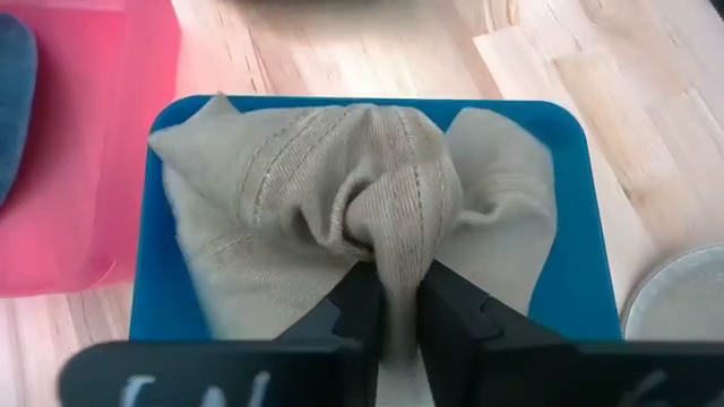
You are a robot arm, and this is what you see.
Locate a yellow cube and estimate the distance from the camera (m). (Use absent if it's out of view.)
absent
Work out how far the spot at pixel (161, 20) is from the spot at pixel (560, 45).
0.270m
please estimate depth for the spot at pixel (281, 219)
0.098m
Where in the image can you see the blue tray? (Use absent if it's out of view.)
(571, 227)
